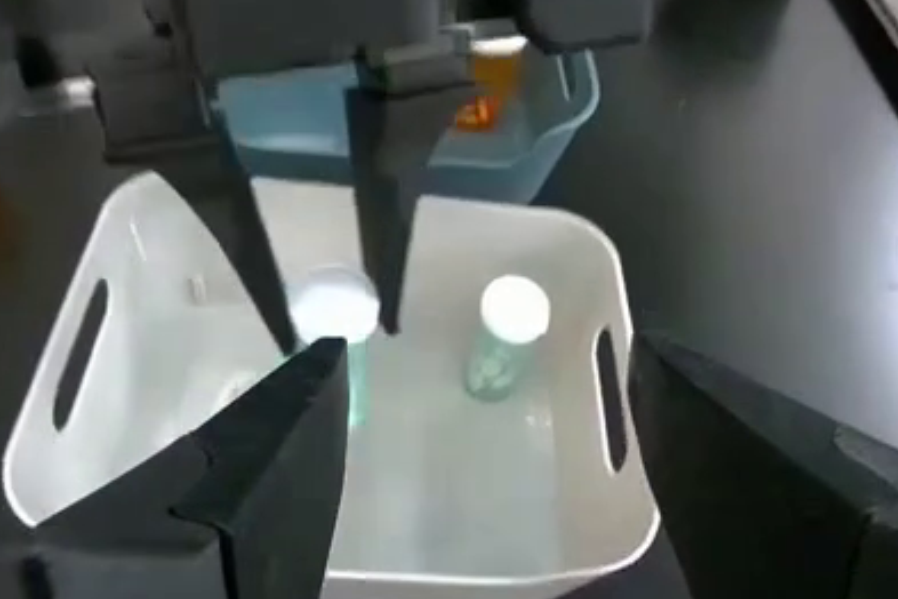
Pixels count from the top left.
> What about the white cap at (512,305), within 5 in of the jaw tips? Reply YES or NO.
NO
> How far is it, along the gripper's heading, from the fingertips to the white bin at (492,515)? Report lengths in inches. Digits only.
5.5
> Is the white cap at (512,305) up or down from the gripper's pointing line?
down
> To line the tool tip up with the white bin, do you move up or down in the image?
down
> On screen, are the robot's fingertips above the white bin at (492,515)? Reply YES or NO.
YES
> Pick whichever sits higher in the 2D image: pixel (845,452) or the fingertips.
the fingertips
